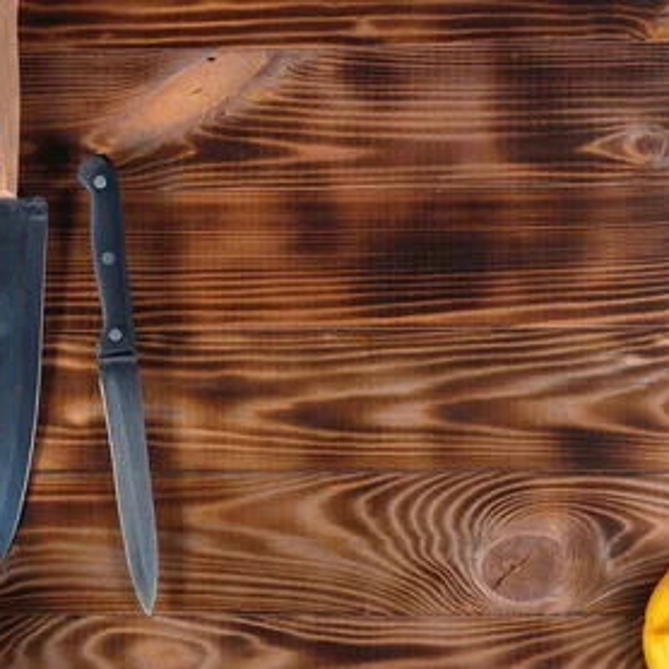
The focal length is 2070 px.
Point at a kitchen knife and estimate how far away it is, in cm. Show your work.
Position in the image: (123, 381)
Edge pixels: (99, 160), (147, 612)
Size in pixels = sqrt((147 - 99)**2 + (612 - 160)**2) = 455 px
Actual size ~ 22.5 cm
Distance = focal length * actual size / size in pixels = 2070 * 22.5 / 455 = 102.4 cm
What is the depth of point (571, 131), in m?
1.037
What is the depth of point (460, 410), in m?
1.037
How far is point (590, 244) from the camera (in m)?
1.037
